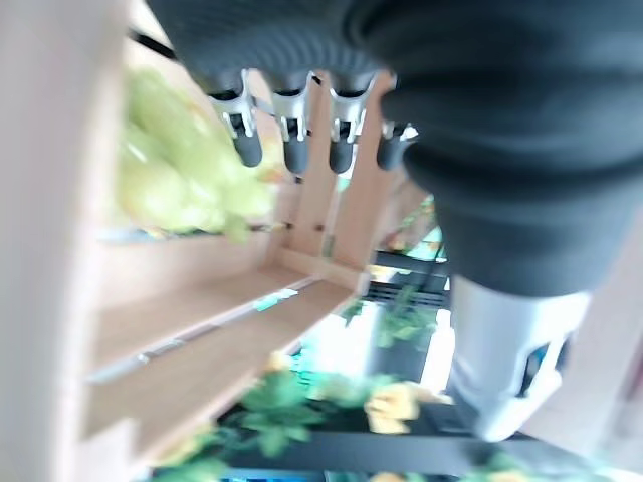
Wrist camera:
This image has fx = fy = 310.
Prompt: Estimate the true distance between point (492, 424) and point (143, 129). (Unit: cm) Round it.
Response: 22 cm

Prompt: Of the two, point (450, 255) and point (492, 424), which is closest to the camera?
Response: point (450, 255)

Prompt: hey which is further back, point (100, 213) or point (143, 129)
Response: point (143, 129)

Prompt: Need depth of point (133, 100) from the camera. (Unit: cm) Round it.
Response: 17 cm

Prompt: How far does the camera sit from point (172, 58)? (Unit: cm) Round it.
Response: 19 cm

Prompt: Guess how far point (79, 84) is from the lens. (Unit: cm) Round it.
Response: 7 cm

